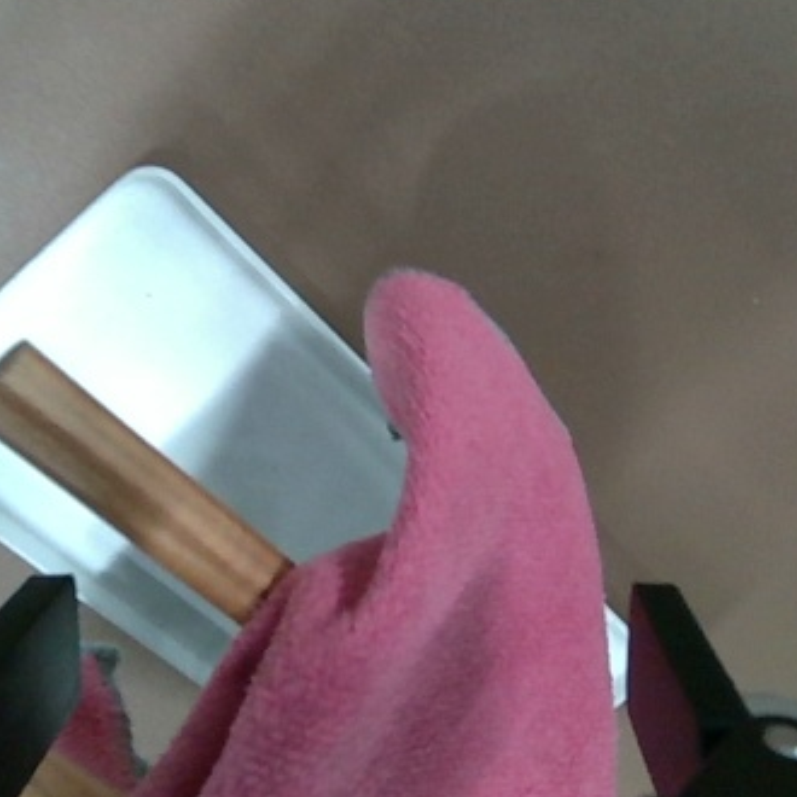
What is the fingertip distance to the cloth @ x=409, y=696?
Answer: 14 mm.
